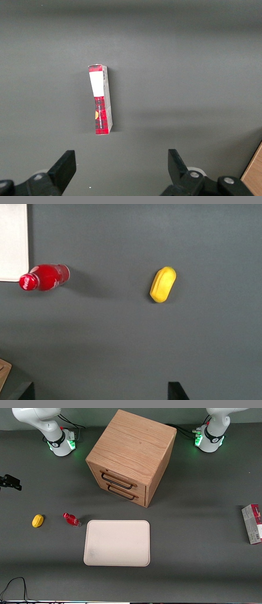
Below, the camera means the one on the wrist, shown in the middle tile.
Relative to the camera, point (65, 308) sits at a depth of 54.5 cm.
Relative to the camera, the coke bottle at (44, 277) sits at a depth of 39.0 cm.
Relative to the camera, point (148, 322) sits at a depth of 56.4 cm.
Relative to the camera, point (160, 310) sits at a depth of 55.9 cm.
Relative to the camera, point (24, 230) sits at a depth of 50.3 cm.
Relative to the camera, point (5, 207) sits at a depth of 49.2 cm.
